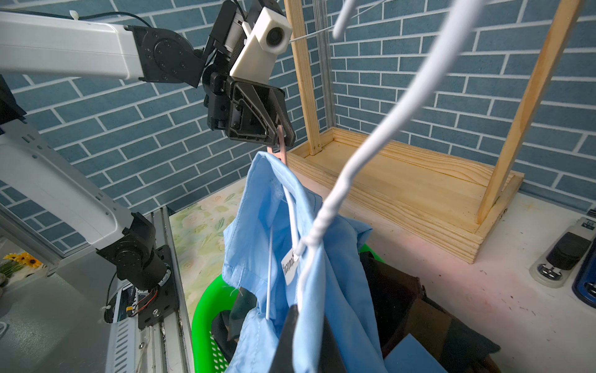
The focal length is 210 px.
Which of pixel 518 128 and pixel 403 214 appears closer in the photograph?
pixel 518 128

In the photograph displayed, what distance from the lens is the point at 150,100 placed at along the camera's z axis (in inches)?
22.92

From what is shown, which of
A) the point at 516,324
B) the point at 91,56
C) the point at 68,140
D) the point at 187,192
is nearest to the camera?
the point at 91,56

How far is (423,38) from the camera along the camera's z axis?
0.531m

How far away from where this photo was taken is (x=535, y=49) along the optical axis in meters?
0.395

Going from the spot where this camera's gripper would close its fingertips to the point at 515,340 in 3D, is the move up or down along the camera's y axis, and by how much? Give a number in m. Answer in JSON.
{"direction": "down", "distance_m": 0.137}

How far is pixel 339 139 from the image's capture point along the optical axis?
79.5 centimetres

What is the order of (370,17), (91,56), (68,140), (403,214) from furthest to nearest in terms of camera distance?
(370,17)
(68,140)
(403,214)
(91,56)

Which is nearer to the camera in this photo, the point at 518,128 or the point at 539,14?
the point at 518,128

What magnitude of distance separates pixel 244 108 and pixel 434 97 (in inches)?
21.75

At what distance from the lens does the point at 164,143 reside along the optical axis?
2.103 feet

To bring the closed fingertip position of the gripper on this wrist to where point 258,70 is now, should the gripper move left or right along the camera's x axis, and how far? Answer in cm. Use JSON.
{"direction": "left", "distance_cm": 5.5}

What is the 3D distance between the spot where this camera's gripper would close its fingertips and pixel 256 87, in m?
0.245

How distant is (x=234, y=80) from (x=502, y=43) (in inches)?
21.40

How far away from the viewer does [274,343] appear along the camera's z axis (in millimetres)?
154

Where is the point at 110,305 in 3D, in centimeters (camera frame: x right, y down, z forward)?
(-41.1, 22.5, 45.2)

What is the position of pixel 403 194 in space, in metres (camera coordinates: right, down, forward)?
(0.262, 0.002, 0.534)

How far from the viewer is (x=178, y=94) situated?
2.012 feet

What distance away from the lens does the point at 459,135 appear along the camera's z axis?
0.563 metres

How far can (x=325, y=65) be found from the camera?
2.673 feet

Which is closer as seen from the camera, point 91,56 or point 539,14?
point 91,56

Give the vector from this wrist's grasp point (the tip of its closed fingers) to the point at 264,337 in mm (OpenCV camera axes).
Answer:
(-30, 55, 71)

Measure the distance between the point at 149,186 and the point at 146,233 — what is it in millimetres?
324

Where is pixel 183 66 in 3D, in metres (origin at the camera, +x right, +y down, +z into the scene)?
(-0.158, -0.159, 0.282)

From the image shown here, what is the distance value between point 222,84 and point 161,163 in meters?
0.521

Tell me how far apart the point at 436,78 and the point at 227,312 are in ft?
1.078

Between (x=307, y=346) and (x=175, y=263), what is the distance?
550 millimetres
